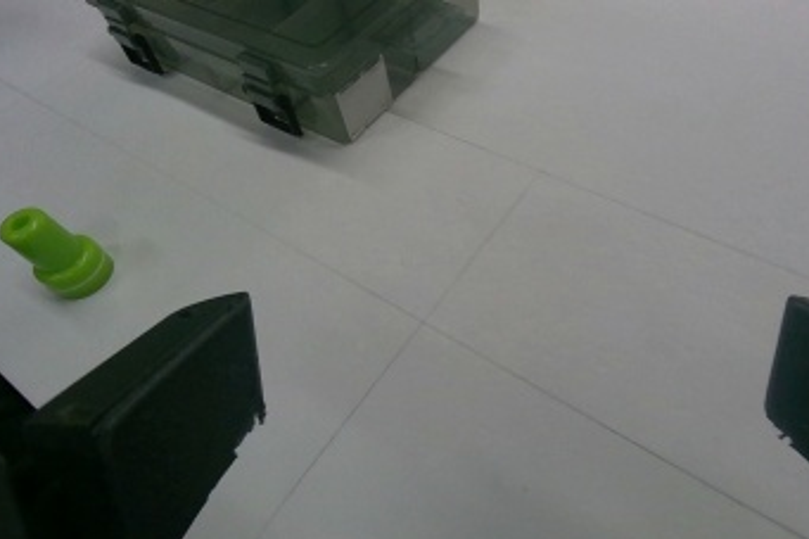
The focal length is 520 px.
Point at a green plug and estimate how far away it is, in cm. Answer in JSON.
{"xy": [67, 257], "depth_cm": 21.3}
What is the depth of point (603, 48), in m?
0.287
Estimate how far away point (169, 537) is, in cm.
6.7
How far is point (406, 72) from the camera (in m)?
0.274
